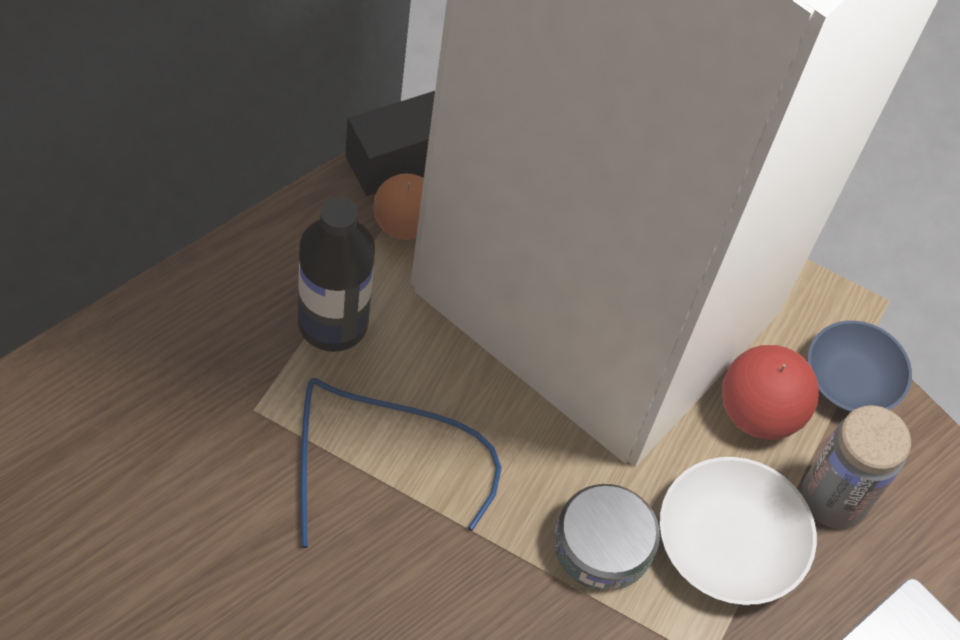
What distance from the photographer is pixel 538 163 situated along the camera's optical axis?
49.34 inches

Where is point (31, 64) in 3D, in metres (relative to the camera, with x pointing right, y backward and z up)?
(-0.414, -1.563, 0.236)

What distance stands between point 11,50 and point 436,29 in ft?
3.994

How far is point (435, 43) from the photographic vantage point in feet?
8.727

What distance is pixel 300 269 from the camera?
1.416 meters

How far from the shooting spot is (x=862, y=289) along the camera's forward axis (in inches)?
62.44

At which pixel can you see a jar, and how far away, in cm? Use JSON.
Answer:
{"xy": [856, 466], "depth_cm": 136.5}

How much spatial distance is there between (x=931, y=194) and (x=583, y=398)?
4.398 feet

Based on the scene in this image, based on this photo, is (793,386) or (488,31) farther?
(793,386)

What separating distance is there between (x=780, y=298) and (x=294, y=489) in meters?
0.461

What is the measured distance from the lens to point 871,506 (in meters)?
1.426

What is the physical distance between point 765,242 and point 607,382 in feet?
0.665

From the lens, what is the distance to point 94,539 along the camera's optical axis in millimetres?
1388

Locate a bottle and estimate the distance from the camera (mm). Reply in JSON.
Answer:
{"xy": [335, 278], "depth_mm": 1390}

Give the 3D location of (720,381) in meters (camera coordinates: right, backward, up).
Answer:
(0.216, -1.521, -0.055)

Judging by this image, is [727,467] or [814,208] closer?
[814,208]

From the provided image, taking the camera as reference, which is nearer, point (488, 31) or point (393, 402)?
point (488, 31)

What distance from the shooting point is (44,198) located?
173.6 centimetres

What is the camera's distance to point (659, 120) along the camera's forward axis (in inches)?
44.00
